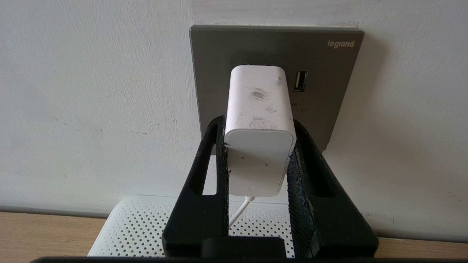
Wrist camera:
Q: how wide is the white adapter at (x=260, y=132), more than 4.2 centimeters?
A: nope
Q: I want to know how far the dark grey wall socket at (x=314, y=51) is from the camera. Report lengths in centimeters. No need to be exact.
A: 12 centimeters
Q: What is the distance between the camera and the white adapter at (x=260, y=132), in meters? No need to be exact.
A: 0.10 meters
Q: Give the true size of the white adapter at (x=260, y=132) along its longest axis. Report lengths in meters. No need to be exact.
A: 0.07 meters
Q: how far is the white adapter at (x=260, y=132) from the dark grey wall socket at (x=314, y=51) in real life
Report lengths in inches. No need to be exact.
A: 2 inches
